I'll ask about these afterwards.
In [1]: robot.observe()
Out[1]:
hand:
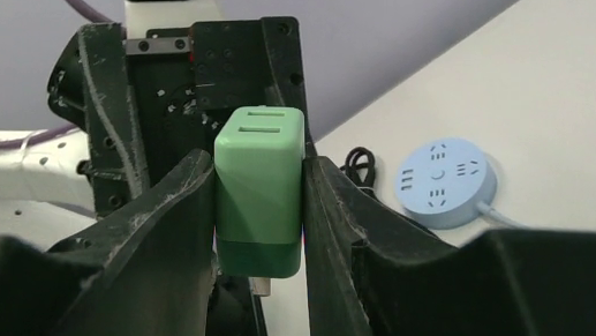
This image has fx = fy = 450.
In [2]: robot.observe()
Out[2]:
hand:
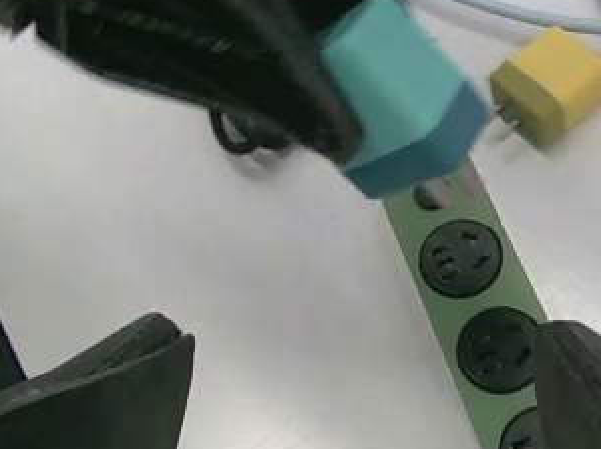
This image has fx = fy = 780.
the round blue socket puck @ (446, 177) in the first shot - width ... 10.1 cm
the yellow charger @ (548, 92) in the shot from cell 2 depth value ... 36.5 cm
